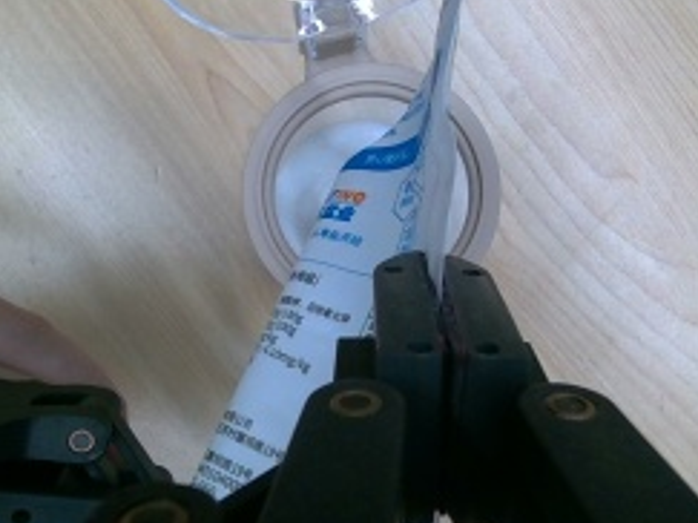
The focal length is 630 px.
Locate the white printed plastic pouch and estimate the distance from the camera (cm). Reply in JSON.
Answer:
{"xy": [363, 245], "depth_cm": 14.8}

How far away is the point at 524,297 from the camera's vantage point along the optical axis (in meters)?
0.285

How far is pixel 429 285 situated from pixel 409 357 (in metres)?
0.030

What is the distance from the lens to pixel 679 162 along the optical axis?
0.286 meters

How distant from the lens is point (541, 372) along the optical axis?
0.269 feet

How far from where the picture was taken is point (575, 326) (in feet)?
0.936

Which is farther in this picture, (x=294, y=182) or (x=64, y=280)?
(x=64, y=280)

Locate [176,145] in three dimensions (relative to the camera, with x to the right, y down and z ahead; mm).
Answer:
(-76, -51, 281)

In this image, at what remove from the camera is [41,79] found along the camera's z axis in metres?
0.280

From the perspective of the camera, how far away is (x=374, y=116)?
196 mm

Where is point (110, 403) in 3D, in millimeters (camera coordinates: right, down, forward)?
(-42, 25, 110)

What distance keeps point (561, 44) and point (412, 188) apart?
0.592 feet

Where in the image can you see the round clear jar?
(305,165)

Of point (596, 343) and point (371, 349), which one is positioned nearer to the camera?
point (371, 349)

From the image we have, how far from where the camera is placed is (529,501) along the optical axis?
0.234 ft

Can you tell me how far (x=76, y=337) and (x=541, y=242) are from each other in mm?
213

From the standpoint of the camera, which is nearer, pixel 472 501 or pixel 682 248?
pixel 472 501

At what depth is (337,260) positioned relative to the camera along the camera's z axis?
14.7cm

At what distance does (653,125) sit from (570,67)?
47 millimetres
